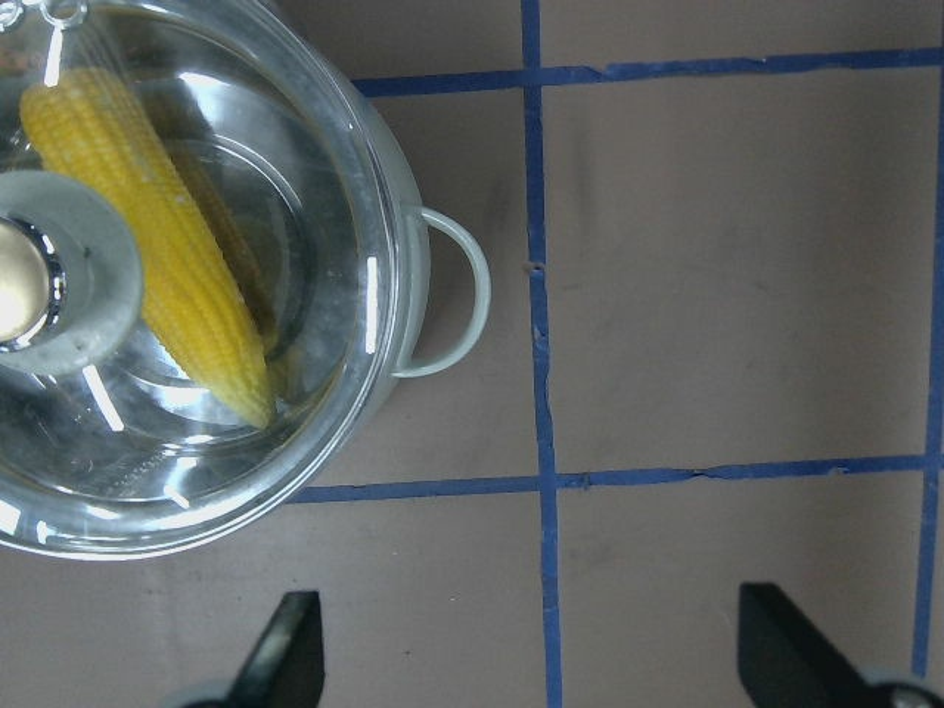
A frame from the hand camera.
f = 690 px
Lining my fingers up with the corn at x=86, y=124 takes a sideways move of 18 cm left.
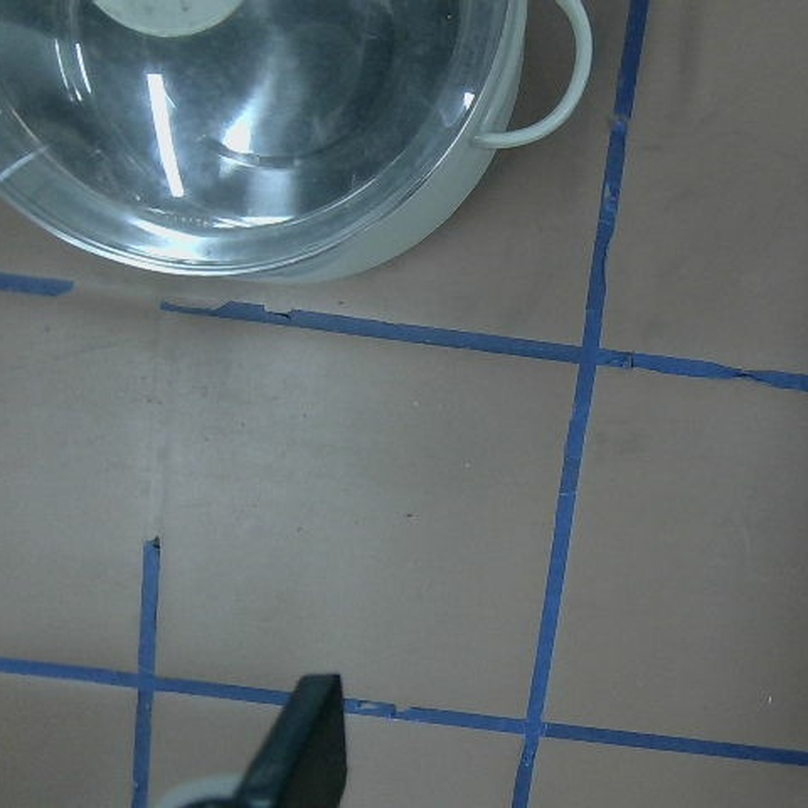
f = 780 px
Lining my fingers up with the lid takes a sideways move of 16 cm left.
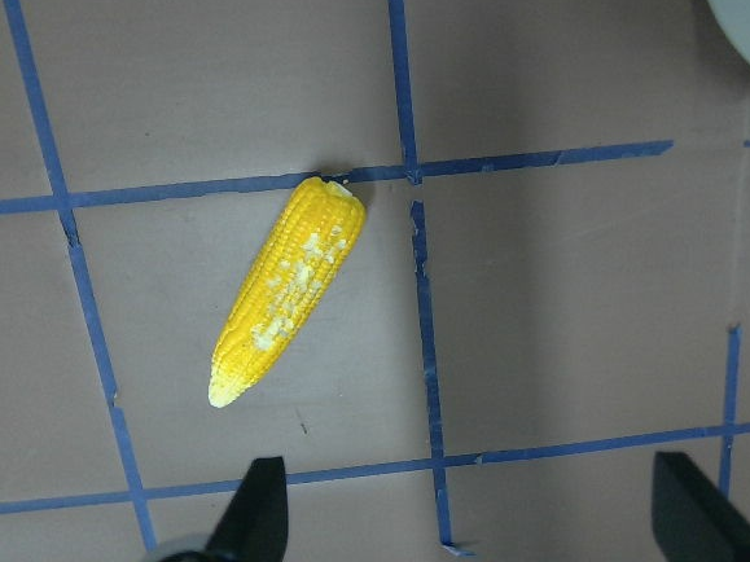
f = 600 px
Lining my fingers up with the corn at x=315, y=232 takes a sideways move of 8 cm left.
